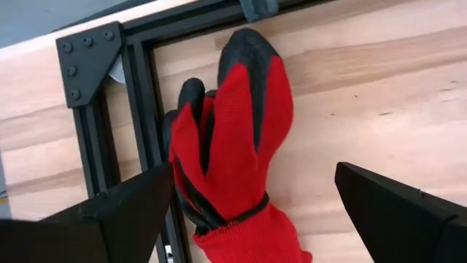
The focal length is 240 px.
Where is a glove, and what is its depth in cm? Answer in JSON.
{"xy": [228, 127], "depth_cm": 12.7}
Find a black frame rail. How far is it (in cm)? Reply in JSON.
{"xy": [90, 48], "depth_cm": 19.5}
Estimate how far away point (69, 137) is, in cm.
22.4
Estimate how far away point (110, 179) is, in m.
0.21
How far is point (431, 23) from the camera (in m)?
0.17
